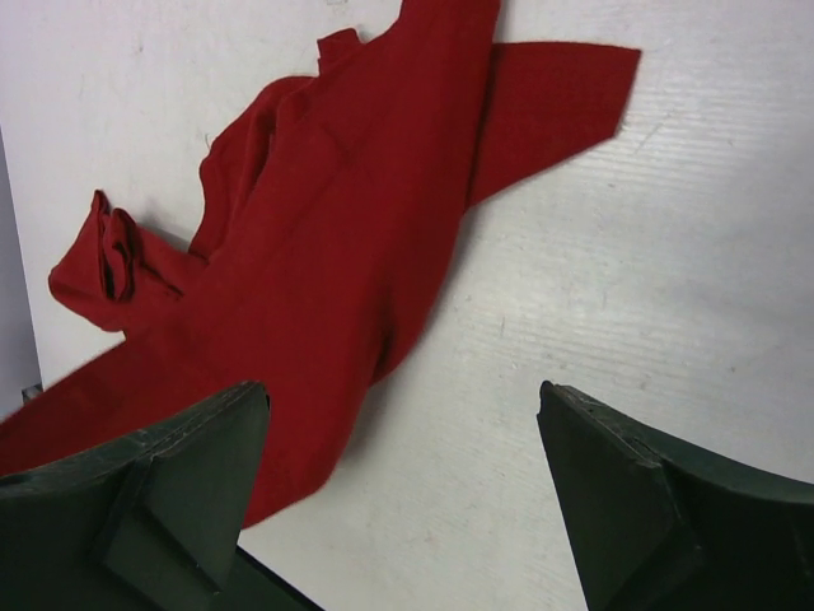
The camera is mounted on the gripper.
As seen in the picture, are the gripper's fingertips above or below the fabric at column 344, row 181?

The gripper's fingertips appear below the fabric at column 344, row 181 in the picture.

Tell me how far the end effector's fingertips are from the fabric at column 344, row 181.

0.146m, roughly.

